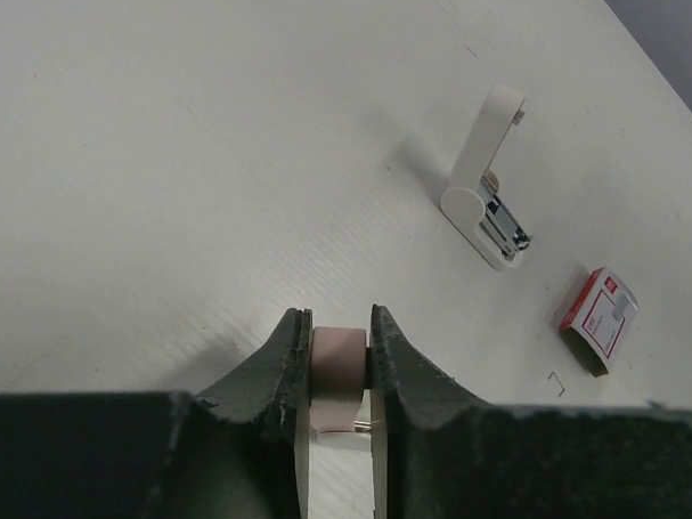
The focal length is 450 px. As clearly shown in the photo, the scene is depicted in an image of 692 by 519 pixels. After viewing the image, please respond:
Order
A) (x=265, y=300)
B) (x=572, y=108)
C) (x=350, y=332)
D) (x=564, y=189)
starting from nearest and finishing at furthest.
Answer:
(x=350, y=332), (x=265, y=300), (x=564, y=189), (x=572, y=108)

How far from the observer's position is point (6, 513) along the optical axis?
2.9 cm

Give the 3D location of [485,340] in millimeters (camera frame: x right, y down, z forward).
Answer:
(76, 44, 245)

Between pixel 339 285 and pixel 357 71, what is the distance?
5.32 inches

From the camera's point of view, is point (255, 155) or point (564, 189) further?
point (564, 189)

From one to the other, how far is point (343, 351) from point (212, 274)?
0.083 metres

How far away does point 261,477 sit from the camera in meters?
0.061

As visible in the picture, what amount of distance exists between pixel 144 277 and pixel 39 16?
0.385 feet

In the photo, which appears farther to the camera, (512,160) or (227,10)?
(512,160)

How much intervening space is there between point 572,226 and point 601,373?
10.7 cm

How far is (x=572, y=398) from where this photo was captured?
0.870 feet

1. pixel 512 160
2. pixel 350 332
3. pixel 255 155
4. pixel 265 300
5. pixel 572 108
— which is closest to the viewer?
pixel 350 332

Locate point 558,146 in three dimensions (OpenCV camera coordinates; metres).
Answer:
(0.166, -0.089, 0.351)

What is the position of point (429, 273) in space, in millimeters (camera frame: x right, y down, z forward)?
(45, 7, 240)

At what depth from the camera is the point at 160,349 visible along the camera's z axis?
16.3cm

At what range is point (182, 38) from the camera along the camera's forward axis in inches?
8.32

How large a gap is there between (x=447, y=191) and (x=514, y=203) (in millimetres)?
75

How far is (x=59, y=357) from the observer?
0.481 ft

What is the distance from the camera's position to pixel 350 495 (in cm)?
18.0

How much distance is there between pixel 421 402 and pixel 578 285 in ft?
0.897

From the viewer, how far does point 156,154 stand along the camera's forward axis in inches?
7.33

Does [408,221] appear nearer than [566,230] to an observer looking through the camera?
Yes

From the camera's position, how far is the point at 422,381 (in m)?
0.085
